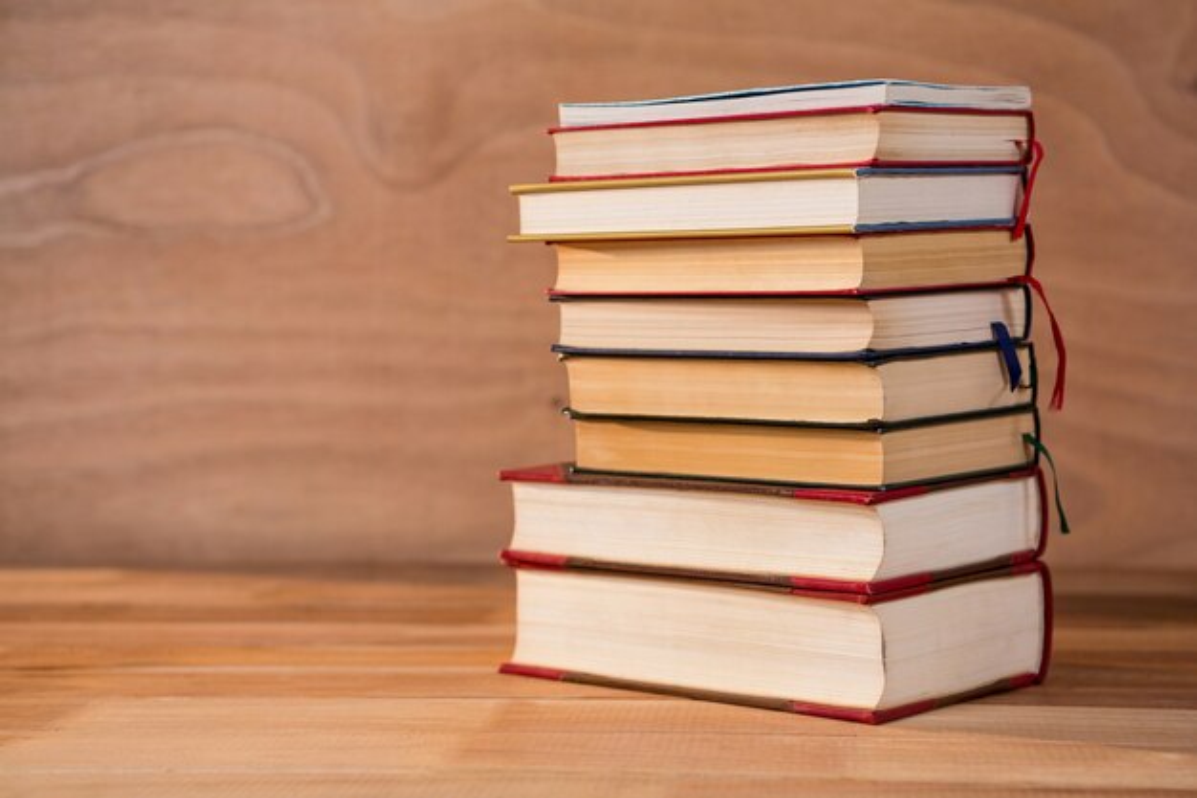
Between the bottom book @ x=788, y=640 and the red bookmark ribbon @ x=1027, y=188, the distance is 0.8 feet.
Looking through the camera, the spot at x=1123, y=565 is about 6.3 feet away.
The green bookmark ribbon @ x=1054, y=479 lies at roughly 5.1 feet from the camera.
